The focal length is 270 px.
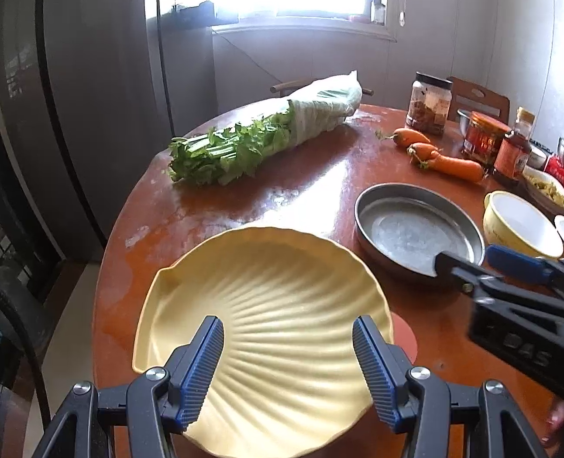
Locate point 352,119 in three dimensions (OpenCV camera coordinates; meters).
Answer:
(0.154, -0.247, 0.550)

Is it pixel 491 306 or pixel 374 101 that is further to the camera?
pixel 374 101

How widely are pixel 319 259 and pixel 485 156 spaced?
458 millimetres

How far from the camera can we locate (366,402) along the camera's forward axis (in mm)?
99

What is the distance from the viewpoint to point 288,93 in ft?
3.940

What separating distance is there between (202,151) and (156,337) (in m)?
0.226

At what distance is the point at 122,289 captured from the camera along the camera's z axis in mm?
196

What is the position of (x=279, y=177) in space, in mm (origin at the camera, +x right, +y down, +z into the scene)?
(-4, -65, 334)

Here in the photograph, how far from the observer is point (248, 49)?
1.122 m

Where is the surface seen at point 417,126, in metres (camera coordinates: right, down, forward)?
(0.315, -0.248, 0.540)

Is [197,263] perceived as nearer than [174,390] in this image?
No

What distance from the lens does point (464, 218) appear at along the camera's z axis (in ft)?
0.802

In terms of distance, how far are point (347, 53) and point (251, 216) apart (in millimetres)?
1279

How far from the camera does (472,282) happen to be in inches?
4.38

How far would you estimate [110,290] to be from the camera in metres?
0.195

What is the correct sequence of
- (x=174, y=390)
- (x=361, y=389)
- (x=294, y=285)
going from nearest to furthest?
(x=174, y=390), (x=361, y=389), (x=294, y=285)

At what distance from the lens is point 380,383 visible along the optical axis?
0.246ft

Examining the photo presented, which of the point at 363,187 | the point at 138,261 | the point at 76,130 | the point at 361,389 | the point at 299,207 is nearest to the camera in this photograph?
the point at 361,389

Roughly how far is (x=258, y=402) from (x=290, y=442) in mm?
31

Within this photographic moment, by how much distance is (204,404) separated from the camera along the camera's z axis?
0.372 ft

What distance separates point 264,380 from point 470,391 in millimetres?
104

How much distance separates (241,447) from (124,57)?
91.2 centimetres
